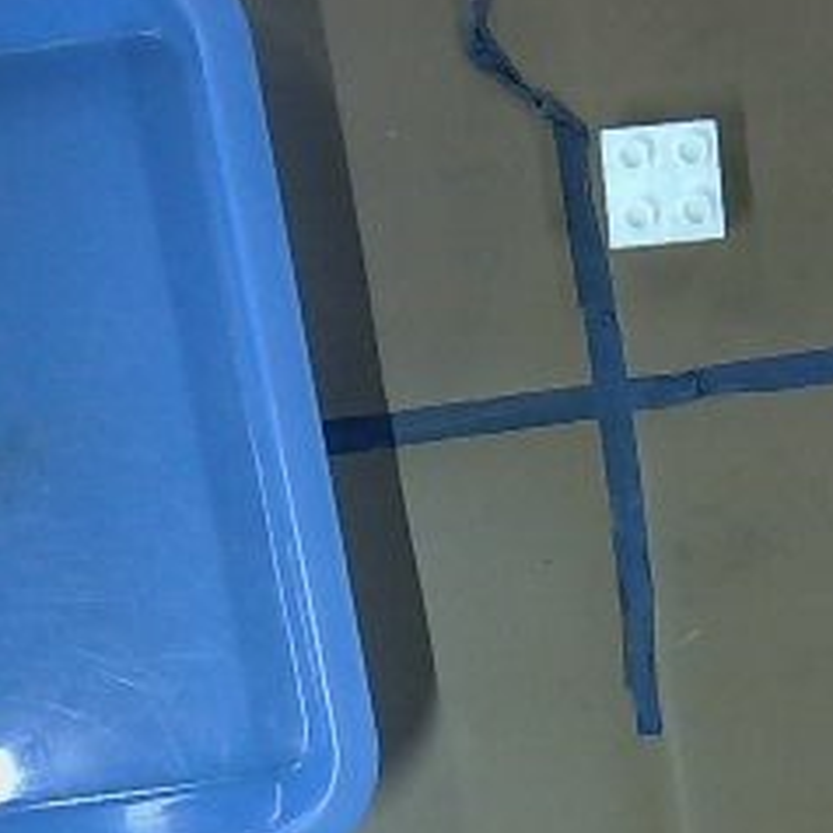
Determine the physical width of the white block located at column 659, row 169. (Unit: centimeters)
3 centimetres
